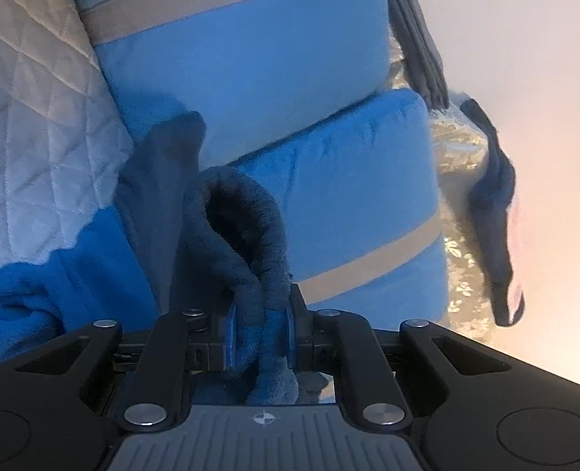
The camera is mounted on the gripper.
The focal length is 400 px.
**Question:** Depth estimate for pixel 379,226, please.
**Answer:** 19.9 inches.

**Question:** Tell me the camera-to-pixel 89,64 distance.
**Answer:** Looks like 12.6 inches.

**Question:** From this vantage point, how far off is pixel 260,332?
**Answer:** That's 4.9 inches.

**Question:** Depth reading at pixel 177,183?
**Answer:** It's 12.4 inches away.

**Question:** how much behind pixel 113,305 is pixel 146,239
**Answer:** 1.5 inches behind.

